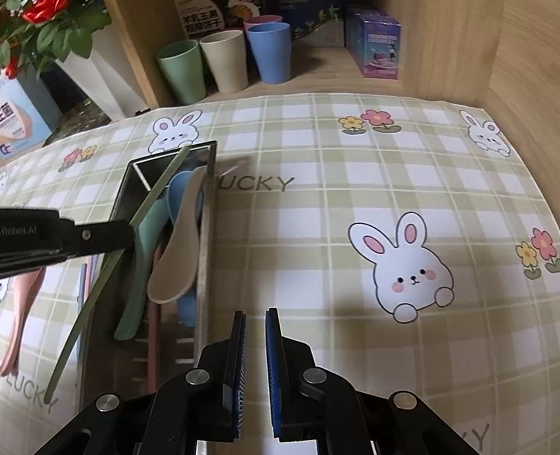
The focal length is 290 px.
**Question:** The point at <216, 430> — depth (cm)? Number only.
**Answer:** 6.0

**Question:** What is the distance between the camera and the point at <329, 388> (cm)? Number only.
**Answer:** 7.0

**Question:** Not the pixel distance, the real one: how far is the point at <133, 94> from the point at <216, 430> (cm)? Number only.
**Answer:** 51.7

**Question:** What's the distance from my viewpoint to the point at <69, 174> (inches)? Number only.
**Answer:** 13.6

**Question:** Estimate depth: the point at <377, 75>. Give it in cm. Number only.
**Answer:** 45.0

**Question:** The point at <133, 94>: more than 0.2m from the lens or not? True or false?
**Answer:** true

